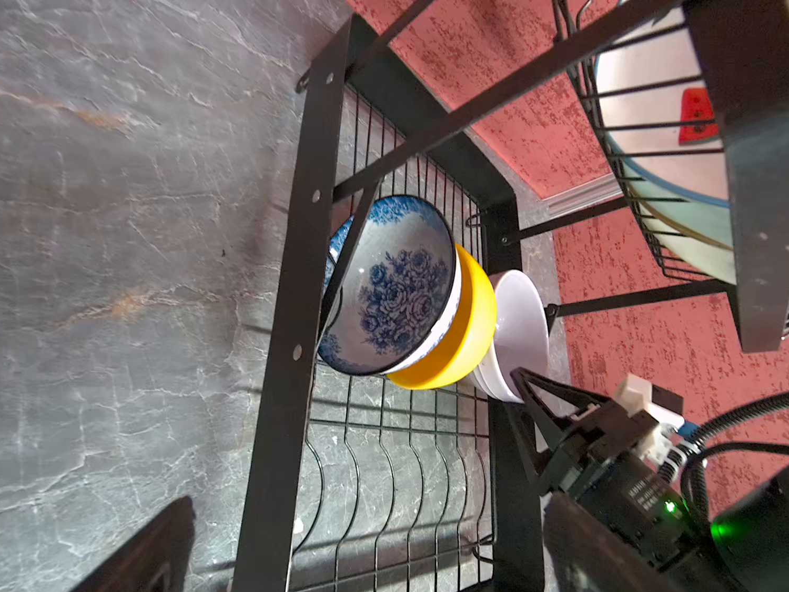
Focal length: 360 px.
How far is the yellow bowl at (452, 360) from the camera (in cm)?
24.7
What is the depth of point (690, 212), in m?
0.18
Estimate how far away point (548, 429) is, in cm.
27.7
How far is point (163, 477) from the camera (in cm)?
19.2
